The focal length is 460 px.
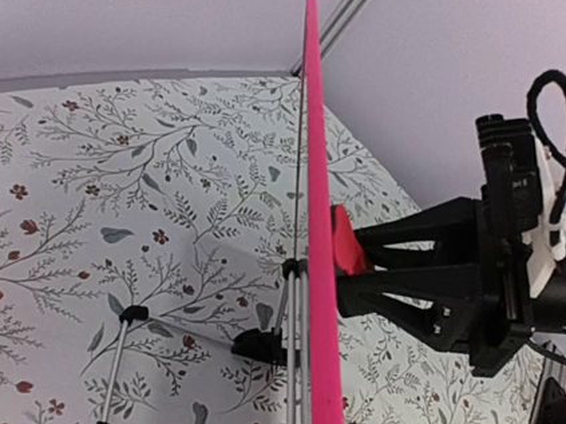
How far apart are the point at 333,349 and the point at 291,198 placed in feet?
1.61

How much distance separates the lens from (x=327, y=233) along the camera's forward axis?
119 mm

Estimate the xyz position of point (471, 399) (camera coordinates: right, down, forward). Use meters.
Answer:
(0.235, 0.239, 0.510)

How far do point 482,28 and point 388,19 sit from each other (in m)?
0.18

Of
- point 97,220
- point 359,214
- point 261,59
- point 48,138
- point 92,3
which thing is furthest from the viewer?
point 261,59

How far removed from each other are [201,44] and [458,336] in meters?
0.58

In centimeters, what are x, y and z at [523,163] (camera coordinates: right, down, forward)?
(9.8, -2.0, 16.7)

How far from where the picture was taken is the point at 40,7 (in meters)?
0.42

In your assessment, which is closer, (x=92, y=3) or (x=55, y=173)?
(x=55, y=173)

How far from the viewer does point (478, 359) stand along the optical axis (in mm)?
223

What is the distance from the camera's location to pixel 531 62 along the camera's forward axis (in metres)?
0.65

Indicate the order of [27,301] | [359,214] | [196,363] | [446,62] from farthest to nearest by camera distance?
[446,62]
[359,214]
[196,363]
[27,301]

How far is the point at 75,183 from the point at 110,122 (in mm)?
109

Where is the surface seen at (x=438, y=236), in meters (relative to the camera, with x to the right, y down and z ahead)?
(0.088, 0.014, 0.249)

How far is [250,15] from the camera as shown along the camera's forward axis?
26.72 inches

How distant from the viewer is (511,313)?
0.20m

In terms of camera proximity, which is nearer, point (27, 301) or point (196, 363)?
point (27, 301)

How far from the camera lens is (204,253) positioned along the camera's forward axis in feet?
1.47

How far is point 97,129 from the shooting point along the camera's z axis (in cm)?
47.4

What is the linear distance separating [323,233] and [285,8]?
696mm

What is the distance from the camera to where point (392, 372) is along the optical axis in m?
0.47

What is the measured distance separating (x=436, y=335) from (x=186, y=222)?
0.29m
